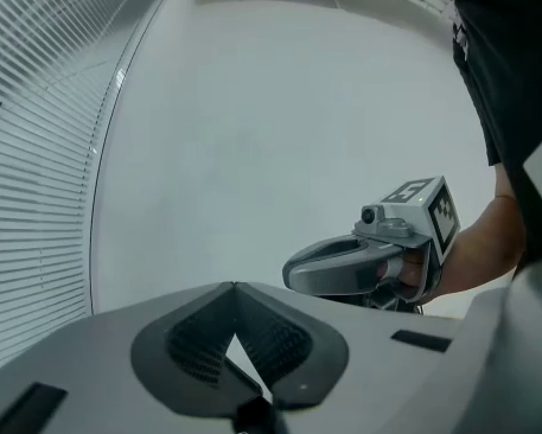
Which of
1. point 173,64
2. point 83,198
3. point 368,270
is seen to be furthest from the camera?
point 173,64

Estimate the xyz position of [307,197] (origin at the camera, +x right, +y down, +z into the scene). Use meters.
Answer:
(0.127, -0.066, 0.617)

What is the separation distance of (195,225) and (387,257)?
54.0 centimetres

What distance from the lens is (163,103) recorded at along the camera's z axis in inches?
20.35

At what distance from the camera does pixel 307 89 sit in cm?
60.6

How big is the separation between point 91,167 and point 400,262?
0.733m

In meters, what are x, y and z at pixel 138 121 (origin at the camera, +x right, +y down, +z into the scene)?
(-0.491, -0.355, 0.495)

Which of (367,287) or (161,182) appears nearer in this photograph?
(367,287)

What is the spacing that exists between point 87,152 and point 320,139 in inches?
31.42

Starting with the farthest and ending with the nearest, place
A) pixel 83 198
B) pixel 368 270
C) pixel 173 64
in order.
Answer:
pixel 173 64 → pixel 83 198 → pixel 368 270

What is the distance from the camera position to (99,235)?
0.423 metres

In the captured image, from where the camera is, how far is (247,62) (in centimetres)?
56.2

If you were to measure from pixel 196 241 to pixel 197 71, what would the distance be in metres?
0.661

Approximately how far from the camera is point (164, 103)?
517 mm

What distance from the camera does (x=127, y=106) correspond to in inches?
17.75

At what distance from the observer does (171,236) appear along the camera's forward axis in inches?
21.47

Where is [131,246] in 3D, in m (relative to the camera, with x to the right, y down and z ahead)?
(-0.485, 0.117, 0.515)

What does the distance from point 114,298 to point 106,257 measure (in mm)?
160

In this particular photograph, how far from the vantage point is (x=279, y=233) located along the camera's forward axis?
2.004 feet

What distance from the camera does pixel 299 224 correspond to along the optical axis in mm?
620

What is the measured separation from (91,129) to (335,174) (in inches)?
33.36

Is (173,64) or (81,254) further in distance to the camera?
(173,64)
